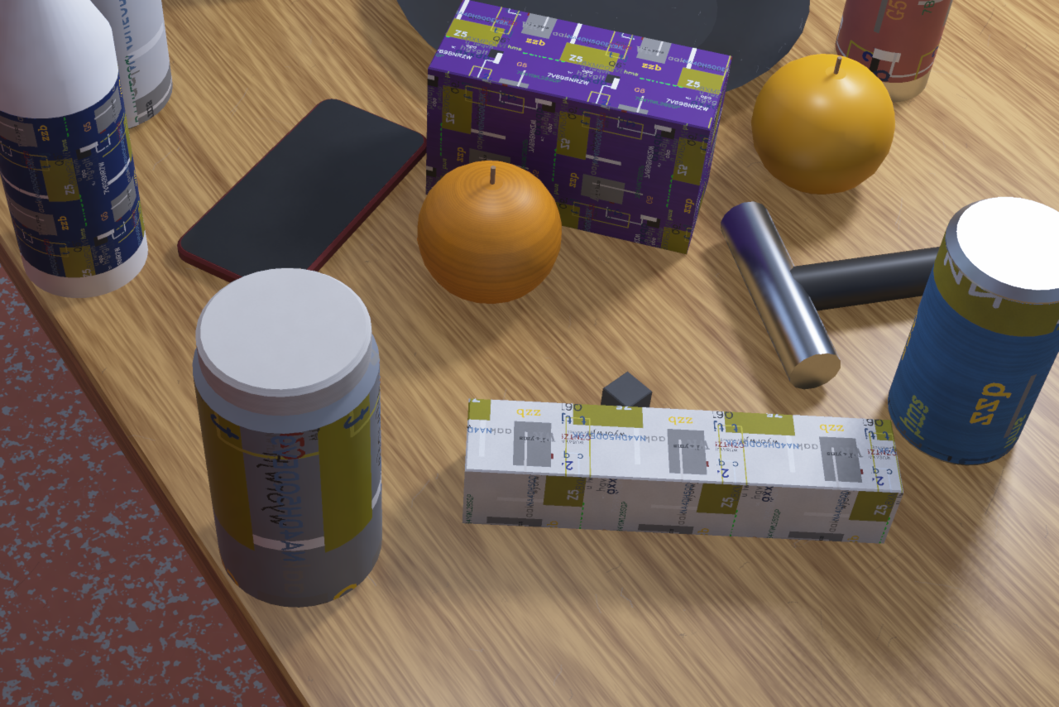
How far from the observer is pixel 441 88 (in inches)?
32.28

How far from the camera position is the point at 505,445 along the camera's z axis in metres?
0.713

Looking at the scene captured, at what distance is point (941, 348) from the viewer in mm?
727

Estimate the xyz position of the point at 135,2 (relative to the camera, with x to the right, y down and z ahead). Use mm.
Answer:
(-208, -185, 841)

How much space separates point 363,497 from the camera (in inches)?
25.98

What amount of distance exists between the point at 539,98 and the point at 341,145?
0.137 m

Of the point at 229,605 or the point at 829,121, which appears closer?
the point at 229,605

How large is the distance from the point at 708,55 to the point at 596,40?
5.9 cm

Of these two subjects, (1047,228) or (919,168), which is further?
(919,168)

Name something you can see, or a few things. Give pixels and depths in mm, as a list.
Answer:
- hammer (812, 290): 817 mm
- jar (291, 434): 603 mm

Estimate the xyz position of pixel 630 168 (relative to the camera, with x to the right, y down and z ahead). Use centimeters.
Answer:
(5.2, -9.6, 82.5)

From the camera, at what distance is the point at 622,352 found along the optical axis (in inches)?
31.89

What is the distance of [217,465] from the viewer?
0.637 m

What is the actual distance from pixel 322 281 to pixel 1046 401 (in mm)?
389

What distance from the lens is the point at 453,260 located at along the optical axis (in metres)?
0.785

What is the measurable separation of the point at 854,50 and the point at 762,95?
102 mm

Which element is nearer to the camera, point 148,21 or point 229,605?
point 229,605

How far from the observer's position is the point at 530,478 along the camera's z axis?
0.706 metres
